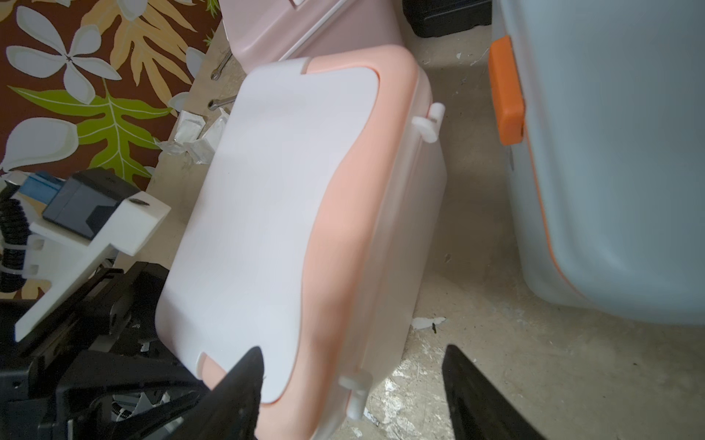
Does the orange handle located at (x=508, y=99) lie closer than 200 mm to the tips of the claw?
yes
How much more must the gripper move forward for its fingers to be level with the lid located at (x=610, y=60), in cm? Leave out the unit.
4.3
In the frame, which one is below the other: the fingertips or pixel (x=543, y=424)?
pixel (x=543, y=424)
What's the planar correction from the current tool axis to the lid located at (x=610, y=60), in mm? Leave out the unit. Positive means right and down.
+94, -96
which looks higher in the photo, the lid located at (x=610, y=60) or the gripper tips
the lid located at (x=610, y=60)
